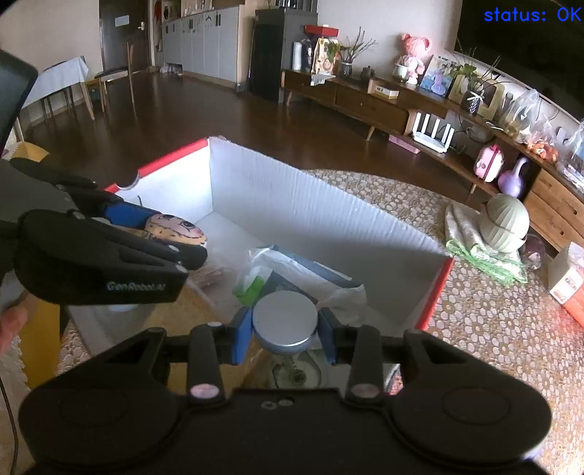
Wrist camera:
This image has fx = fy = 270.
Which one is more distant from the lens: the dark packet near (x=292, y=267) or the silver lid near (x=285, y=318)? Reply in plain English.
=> My answer is the dark packet.
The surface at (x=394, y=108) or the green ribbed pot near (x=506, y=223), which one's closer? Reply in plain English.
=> That's the green ribbed pot near (x=506, y=223).
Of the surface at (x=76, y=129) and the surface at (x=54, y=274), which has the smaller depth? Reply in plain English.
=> That would be the surface at (x=54, y=274).
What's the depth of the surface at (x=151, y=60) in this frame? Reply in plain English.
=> About 3552 millimeters.
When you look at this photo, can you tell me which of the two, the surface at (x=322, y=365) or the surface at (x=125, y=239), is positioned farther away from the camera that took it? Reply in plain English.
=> That would be the surface at (x=322, y=365).
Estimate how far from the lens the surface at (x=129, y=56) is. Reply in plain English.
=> Roughly 1971 millimeters.
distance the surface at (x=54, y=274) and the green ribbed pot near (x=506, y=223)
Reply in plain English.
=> Straight line: 465 millimeters.
